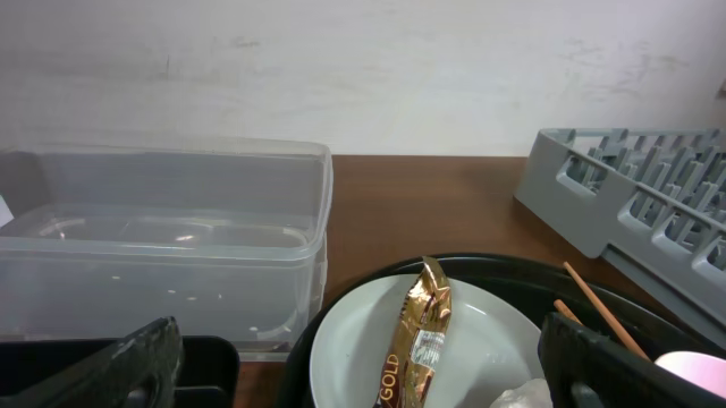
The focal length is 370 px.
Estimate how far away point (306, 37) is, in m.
0.54
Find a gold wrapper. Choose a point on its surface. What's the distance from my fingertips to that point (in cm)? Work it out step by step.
Where the fingertips would meet: at (360, 335), depth ≈ 9.5 cm
Gold wrapper: at (422, 329), depth ≈ 28.0 cm
Ahead = object depth − fingertip depth = 28.0 − 9.5 = 18.5 cm
Right of the fingertips ≈ 4.6 cm
Down from the fingertips ≈ 6.1 cm
Distance = √(ahead² + right² + down²) = √(18.5² + 4.6² + 6.1²) = 20.0 cm
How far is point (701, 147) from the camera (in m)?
0.56
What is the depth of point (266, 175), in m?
0.40
